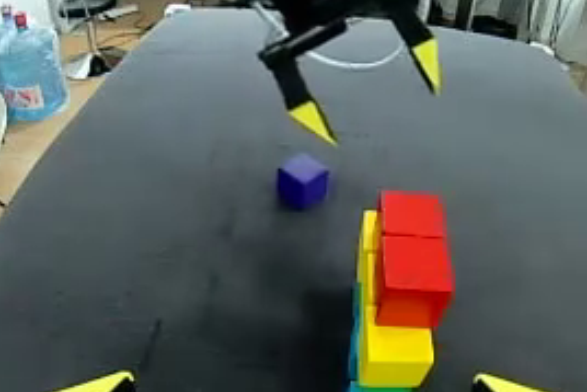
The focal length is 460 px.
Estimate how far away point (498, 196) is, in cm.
42.1
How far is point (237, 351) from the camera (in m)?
0.292
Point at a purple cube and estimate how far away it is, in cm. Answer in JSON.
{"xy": [303, 178], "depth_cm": 37.8}
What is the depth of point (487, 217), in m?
0.398
